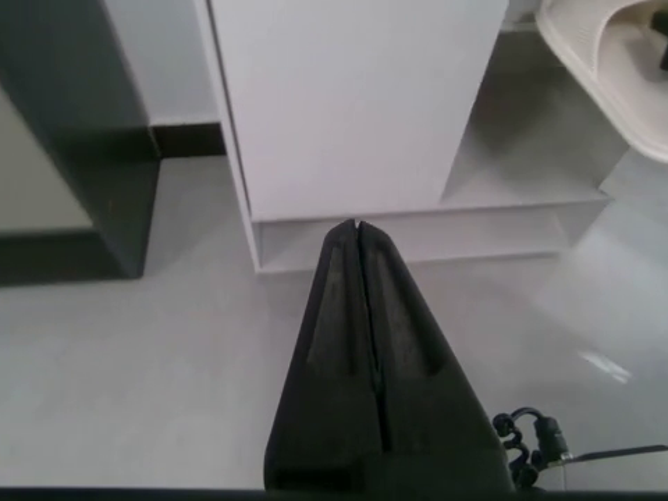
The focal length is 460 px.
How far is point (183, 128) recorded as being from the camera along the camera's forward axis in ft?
2.601

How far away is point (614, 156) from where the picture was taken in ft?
1.947

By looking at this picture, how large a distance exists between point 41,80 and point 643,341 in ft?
2.761

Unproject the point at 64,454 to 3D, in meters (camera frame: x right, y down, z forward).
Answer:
(-0.340, 0.257, 0.552)

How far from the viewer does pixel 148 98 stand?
2.433ft

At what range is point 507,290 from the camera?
0.711 meters

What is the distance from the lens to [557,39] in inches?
16.15

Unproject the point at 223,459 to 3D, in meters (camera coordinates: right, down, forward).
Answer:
(-0.139, 0.263, 0.557)

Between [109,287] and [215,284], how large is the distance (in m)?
0.163

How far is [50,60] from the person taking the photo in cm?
46.3

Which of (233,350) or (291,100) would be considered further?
(233,350)

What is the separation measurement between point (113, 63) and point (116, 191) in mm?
186

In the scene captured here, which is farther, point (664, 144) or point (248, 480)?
point (248, 480)

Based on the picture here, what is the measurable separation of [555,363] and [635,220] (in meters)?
0.332

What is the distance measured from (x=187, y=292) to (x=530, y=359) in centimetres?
51.5

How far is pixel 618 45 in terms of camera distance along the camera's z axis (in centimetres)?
40.4

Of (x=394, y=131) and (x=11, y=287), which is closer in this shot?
(x=394, y=131)

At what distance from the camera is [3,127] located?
0.428 metres

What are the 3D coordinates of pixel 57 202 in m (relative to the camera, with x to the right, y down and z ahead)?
(-0.327, -0.057, 0.523)

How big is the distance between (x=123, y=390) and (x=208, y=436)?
0.447 feet

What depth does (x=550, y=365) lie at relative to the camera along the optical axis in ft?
2.124
